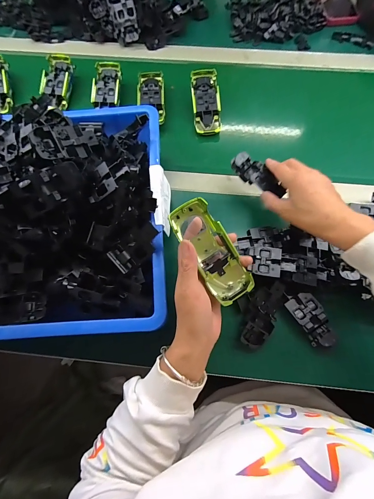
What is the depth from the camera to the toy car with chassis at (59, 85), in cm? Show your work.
Edges: (61, 54), (52, 106)
Actual size parallel to the image plane ~ 11.3 cm
Size in pixels = sqrt((61 - 52)**2 + (106 - 54)**2) = 53 px
Focal length ~ 250 px
Depth = focal length * actual size / size in pixels = 250 * 11.3 / 53 = 53.3 cm
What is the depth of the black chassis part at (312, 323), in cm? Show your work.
Edges: (296, 295), (332, 346)
Actual size parallel to the image plane ~ 9.1 cm
Size in pixels = sqrt((332 - 296)**2 + (346 - 295)**2) = 62 px
Depth = focal length * actual size / size in pixels = 250 * 9.1 / 62 = 36.7 cm
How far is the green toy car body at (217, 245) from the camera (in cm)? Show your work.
Edges: (182, 203), (240, 297)
Actual size parallel to the image plane ~ 14.0 cm
Size in pixels = sqrt((240 - 182)**2 + (297 - 203)**2) = 110 px
Depth = focal length * actual size / size in pixels = 250 * 14.0 / 110 = 31.8 cm
